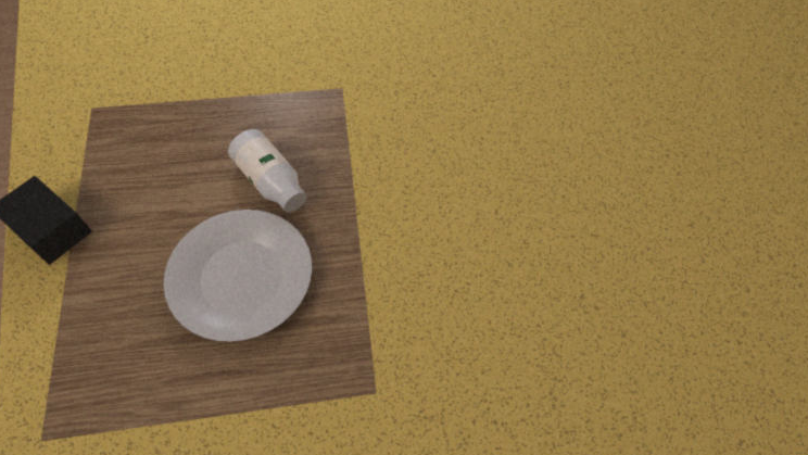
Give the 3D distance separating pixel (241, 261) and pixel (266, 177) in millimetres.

95

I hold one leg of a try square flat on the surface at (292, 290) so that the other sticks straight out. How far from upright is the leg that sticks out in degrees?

20

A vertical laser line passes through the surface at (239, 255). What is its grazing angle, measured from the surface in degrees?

90

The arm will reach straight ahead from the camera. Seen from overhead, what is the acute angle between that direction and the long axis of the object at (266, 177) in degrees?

41

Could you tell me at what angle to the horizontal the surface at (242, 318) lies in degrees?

25

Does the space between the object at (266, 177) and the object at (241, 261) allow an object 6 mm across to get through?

Yes.

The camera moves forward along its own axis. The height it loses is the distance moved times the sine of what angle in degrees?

61

